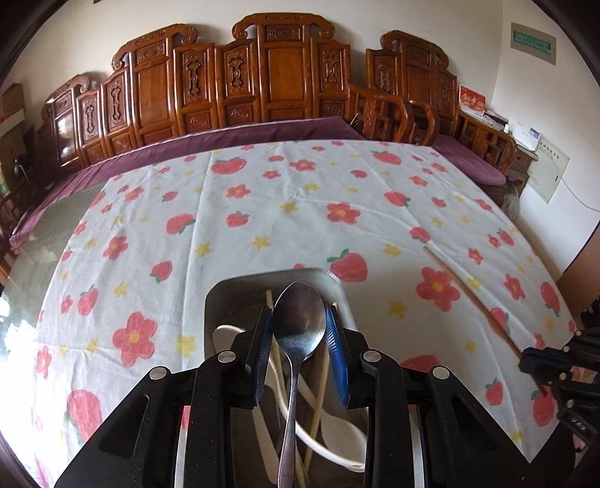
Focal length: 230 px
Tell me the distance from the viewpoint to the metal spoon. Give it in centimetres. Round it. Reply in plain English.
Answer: Approximately 12 centimeters.
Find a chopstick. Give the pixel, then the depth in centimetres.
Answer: <470, 295>, 25 centimeters
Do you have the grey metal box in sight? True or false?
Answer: True.
